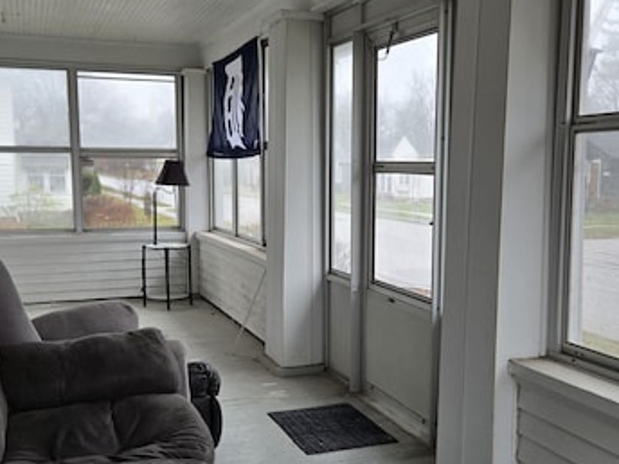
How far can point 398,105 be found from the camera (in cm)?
399

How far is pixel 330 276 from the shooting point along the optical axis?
4799 mm

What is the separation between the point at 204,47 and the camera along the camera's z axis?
7600 millimetres

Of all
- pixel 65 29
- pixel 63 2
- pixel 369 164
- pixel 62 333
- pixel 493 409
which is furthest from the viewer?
pixel 65 29

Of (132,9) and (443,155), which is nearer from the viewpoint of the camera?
(443,155)

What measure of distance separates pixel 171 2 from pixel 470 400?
4.05 m

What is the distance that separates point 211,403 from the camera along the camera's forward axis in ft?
10.5

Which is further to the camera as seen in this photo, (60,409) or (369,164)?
(369,164)

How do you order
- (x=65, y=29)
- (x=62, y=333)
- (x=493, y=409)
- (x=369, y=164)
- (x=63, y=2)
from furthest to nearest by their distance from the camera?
(x=65, y=29) → (x=63, y=2) → (x=369, y=164) → (x=62, y=333) → (x=493, y=409)

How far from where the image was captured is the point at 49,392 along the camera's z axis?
259cm

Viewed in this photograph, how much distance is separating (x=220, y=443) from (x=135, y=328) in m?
0.75

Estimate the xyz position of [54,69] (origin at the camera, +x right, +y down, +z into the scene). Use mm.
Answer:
(-2435, -1553, 7359)

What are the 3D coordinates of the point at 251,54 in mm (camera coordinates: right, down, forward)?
(-441, -1345, 5793)

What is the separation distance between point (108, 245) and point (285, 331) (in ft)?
10.9

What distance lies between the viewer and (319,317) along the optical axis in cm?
489

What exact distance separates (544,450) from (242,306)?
3900 millimetres

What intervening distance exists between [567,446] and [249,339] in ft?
12.2

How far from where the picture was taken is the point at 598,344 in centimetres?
241

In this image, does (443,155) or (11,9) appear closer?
(443,155)

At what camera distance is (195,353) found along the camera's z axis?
539 cm

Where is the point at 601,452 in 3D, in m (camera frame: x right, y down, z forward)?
(0.89, 0.67, 2.23)

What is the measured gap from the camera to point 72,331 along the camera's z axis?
10.6ft

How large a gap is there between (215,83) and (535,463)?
5.20 metres
